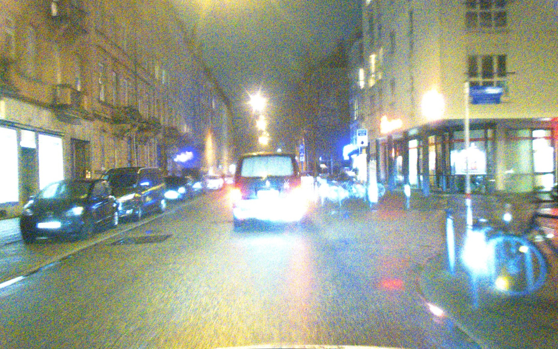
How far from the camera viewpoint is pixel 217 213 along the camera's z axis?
1744 cm

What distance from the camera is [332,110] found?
68225 millimetres

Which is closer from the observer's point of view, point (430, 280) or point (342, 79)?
point (430, 280)

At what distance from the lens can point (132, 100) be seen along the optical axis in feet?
106

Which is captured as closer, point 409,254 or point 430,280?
point 430,280

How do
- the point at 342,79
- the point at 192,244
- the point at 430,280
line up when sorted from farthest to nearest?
1. the point at 342,79
2. the point at 192,244
3. the point at 430,280

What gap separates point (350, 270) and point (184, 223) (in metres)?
8.29

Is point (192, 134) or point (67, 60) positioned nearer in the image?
point (67, 60)

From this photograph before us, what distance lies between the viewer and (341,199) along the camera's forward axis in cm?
2302

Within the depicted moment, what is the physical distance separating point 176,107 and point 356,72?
20.2m

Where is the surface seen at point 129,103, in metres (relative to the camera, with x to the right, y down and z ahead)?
(-10.18, -4.29, 31.05)

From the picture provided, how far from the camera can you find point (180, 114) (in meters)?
48.8

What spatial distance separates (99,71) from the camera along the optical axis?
2552cm

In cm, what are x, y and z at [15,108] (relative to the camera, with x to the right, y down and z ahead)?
(-956, -213, 1670)

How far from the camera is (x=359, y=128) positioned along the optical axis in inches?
840

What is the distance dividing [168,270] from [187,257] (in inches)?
49.7

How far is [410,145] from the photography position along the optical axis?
2493cm

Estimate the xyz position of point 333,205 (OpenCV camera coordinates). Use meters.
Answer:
(2.20, 1.41, 20.55)

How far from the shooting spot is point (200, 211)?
63.2ft

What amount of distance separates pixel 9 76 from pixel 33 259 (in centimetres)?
870

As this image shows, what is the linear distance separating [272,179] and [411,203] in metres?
8.58

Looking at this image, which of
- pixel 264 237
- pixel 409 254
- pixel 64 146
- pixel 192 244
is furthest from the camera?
pixel 64 146

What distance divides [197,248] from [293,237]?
2374 millimetres
